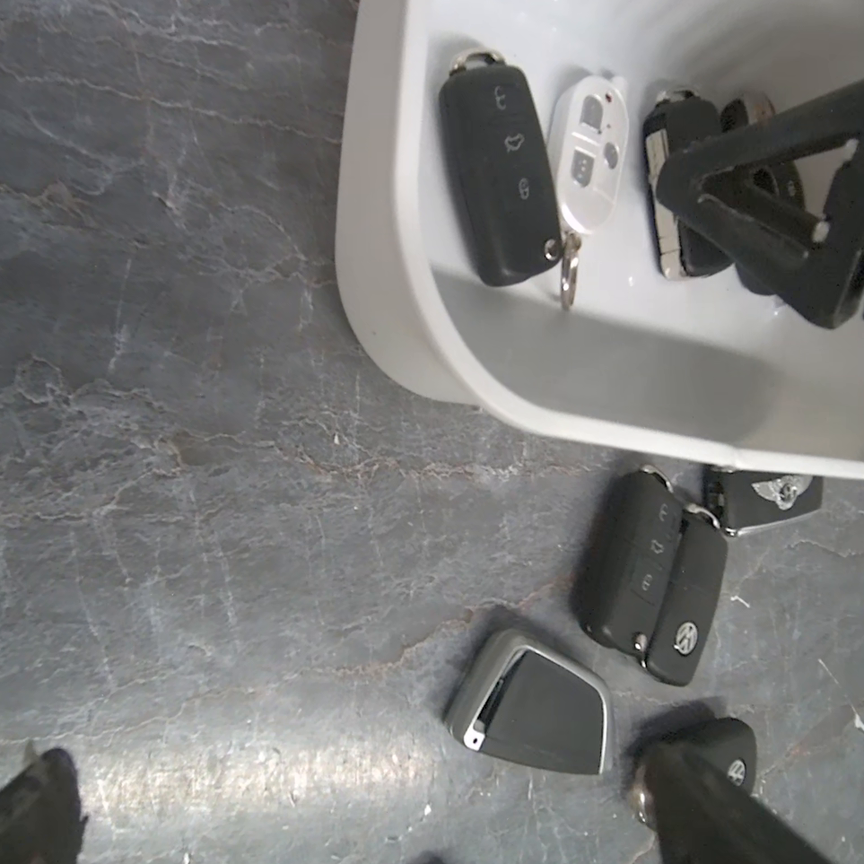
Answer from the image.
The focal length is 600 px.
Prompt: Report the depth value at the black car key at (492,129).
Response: ~7.5in

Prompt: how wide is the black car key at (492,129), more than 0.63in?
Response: yes

